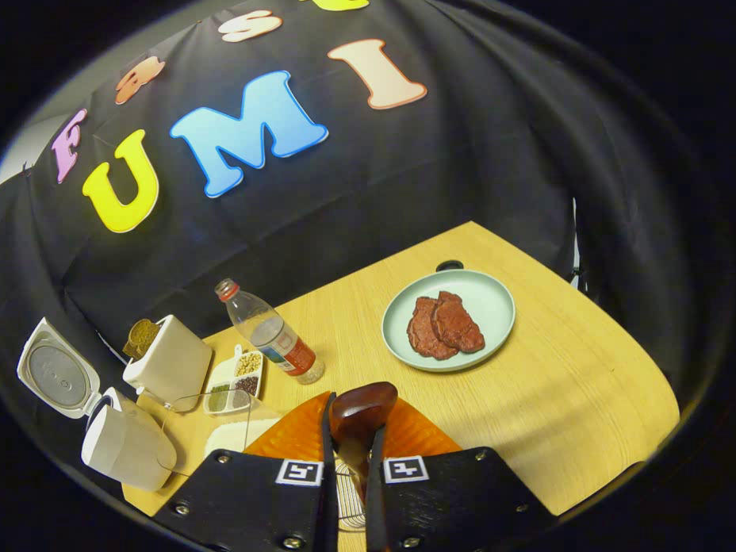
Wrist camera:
the depth at the point at (402, 294)? Round it.
Approximately 16 in
Need depth of the point at (325, 183) from the camera. Round it.
Approximately 22 in
Is the separation between the point at (335, 199) and the camera under 18 in? Write 1 for yes and 0 for no.
0
Along the viewing direction, how far away is the point at (419, 265)? Round it.
Approximately 20 in
Straight-line distance, the point at (329, 240) to the point at (335, 199)? Round it.
Approximately 5 in
Where along the depth axis is the point at (201, 269), counting from the camera? Round it.
Approximately 24 in
How far does the camera sit from the point at (265, 297)? Round it.
Approximately 26 in
